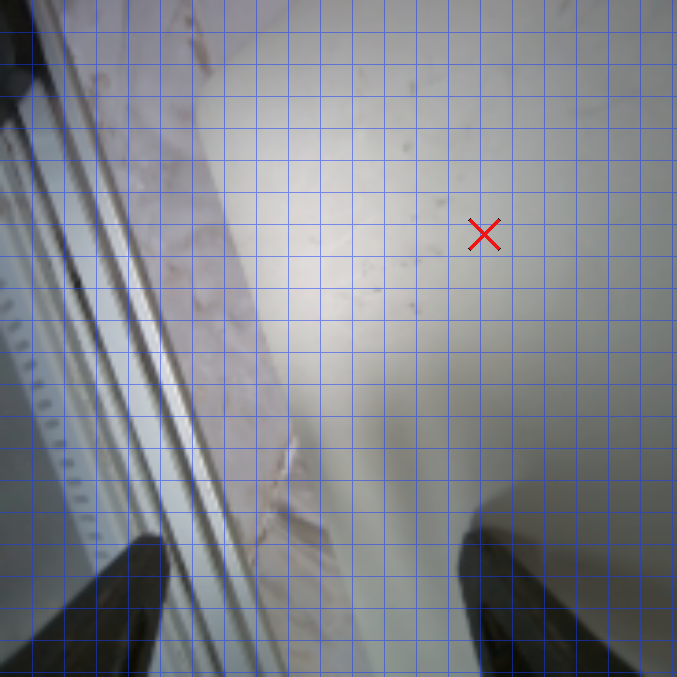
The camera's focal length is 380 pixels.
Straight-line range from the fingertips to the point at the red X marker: 0.083 metres.
